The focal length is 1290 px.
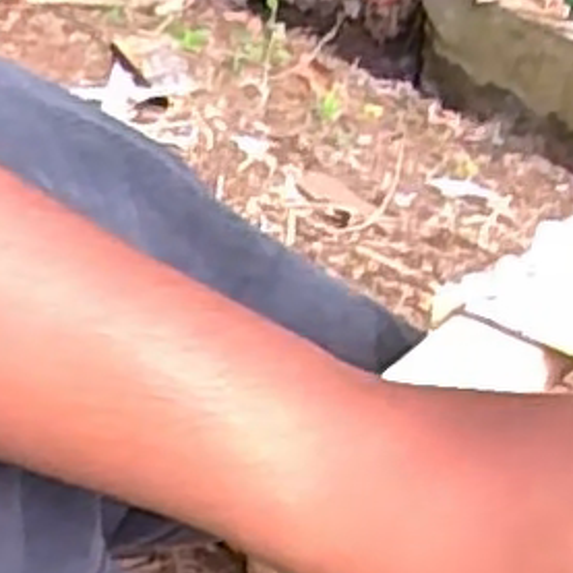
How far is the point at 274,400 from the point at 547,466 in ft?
0.197

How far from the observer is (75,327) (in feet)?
0.903

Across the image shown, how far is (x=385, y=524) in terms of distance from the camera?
0.274 m

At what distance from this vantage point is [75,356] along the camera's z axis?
0.900ft

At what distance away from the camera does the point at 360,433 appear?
0.280 m

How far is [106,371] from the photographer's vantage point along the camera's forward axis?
0.901ft

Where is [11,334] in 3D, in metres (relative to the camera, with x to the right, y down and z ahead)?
(-0.057, 0.010, 0.274)

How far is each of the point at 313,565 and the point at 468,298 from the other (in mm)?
252

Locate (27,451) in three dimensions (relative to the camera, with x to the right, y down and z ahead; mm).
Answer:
(-56, 36, 287)

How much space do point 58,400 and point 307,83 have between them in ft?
7.035

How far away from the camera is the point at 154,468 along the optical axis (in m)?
0.281

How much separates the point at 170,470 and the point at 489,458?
0.227ft

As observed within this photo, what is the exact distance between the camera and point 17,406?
27.7 centimetres

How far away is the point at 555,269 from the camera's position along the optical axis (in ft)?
1.785

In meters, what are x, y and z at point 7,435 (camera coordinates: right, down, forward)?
(-0.060, 0.032, 0.284)

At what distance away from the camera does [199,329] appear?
0.281 m

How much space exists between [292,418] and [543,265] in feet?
0.960
